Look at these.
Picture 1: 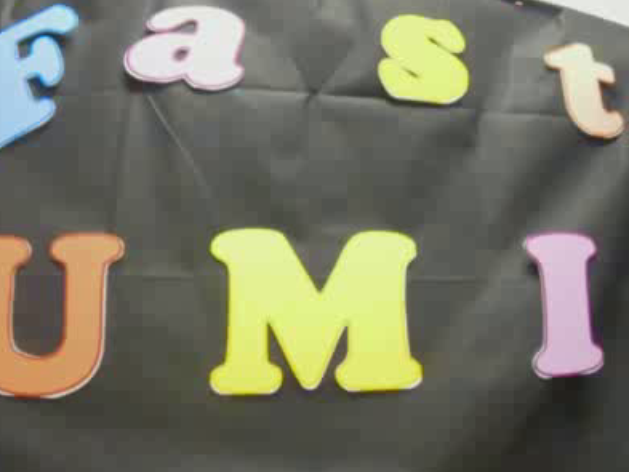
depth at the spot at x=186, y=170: 886 millimeters
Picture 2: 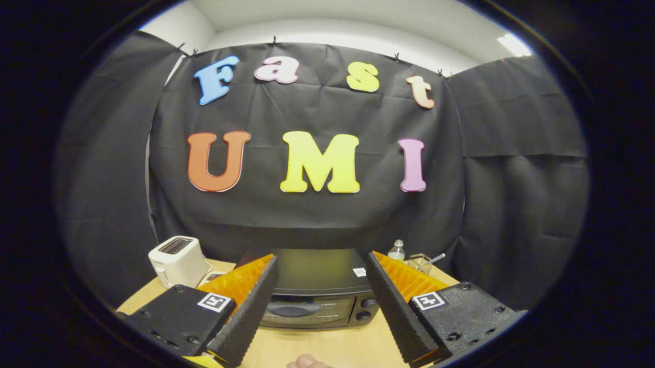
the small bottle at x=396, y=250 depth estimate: 515 millimeters
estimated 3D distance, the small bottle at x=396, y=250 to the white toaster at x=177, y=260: 663 millimeters
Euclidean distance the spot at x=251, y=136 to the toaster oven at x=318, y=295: 723 millimeters
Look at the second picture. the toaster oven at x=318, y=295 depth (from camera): 275 millimeters
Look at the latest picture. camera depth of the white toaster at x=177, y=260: 338 millimeters
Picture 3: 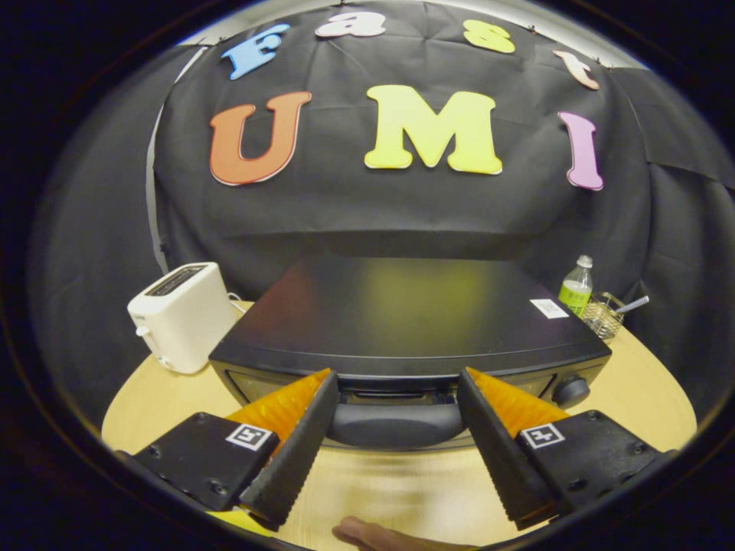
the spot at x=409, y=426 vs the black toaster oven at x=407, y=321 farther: The black toaster oven at x=407, y=321
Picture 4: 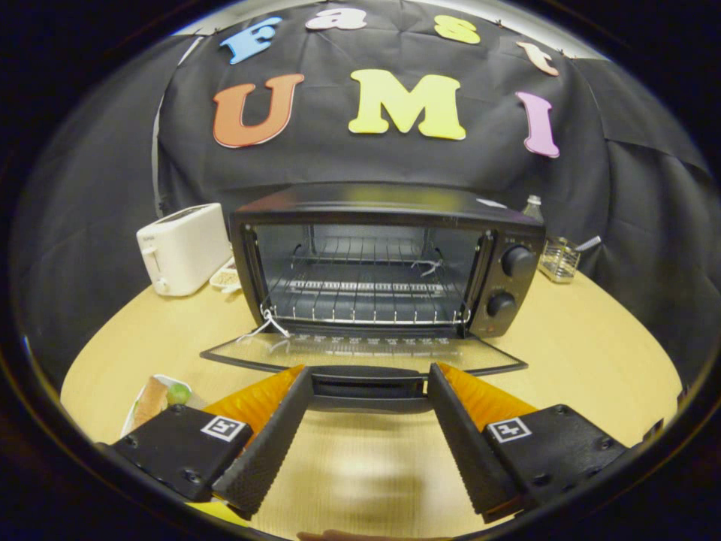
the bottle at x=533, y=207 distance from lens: 386 millimeters
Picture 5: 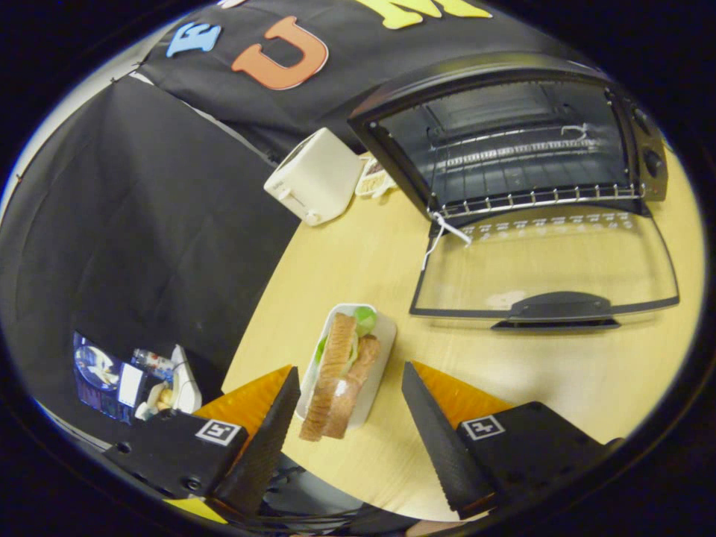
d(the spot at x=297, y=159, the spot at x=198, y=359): 856 millimeters
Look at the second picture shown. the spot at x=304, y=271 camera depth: 363 millimeters
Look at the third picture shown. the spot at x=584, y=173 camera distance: 443 millimeters
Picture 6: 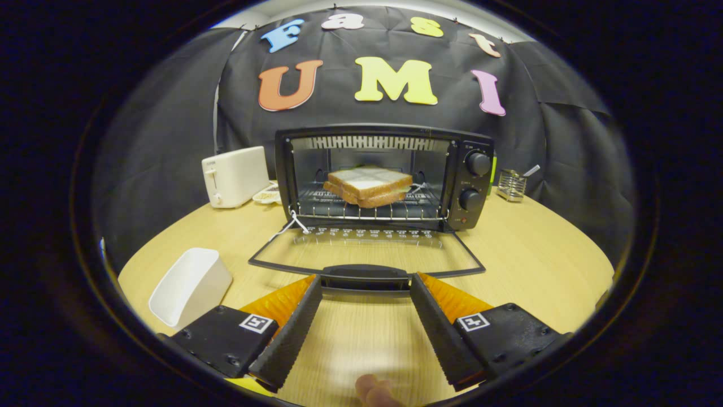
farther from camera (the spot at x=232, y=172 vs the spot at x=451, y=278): The spot at x=232, y=172
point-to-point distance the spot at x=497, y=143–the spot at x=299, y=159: 835 millimeters
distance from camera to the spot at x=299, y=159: 272 millimeters
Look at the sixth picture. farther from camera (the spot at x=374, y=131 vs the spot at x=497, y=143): The spot at x=497, y=143
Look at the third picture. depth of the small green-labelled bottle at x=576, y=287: 305 millimeters
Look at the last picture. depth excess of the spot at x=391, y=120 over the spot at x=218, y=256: 468 millimeters
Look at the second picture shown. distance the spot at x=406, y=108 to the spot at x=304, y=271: 1048 millimeters
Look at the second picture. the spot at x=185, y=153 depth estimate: 651 millimeters
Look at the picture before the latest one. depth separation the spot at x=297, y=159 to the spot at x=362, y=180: 112 millimeters
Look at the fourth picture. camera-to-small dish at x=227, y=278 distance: 445 millimeters
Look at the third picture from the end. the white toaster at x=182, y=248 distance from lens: 370 millimeters
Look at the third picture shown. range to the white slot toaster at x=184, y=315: 332 millimeters
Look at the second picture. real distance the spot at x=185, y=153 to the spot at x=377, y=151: 909 millimeters
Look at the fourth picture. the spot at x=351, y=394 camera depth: 140 millimeters
